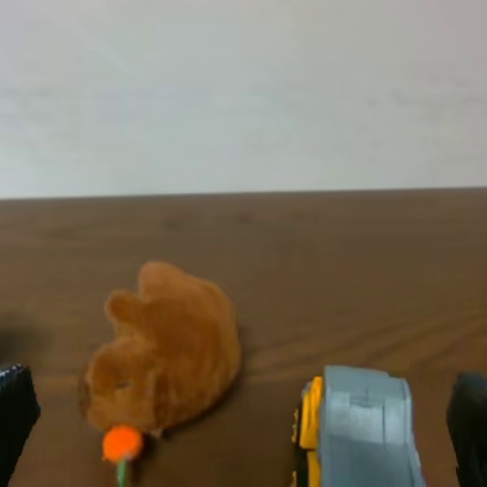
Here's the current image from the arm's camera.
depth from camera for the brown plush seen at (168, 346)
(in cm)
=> 26.3
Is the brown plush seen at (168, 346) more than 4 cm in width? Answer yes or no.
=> Yes
